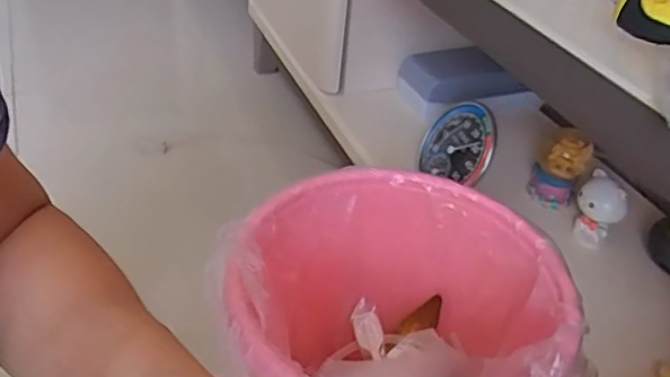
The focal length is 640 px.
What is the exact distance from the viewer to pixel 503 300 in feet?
1.818

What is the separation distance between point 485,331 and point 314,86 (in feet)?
1.687

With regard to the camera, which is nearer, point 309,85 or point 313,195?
point 313,195

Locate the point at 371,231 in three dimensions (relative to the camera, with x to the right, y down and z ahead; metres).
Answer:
(0.035, 0.041, 0.606)

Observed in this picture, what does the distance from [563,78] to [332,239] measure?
24.3 centimetres

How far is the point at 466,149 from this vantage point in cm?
76.0

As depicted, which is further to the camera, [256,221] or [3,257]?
[256,221]

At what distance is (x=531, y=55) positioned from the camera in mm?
521

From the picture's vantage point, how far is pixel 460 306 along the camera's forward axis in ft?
1.960

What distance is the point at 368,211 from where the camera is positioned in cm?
59.7

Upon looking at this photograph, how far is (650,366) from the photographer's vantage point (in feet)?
2.039

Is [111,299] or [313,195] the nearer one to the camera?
[111,299]

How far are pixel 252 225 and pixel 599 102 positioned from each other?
10.65 inches

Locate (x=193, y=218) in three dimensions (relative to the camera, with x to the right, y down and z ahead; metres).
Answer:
(-0.483, 0.102, 2.194)

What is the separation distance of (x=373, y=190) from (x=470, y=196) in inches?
3.42

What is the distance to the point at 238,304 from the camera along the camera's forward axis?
0.442 meters

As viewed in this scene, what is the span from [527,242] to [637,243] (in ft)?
0.840

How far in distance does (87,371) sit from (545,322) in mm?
334

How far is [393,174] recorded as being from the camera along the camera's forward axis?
1.895ft

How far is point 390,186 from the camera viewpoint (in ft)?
1.925

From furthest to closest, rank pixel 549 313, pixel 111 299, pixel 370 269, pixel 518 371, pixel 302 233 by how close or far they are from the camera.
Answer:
pixel 370 269 → pixel 302 233 → pixel 549 313 → pixel 518 371 → pixel 111 299

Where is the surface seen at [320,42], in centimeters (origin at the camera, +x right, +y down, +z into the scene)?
(-2.0, -20.9, 92.0)

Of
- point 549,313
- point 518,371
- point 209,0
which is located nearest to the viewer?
point 518,371
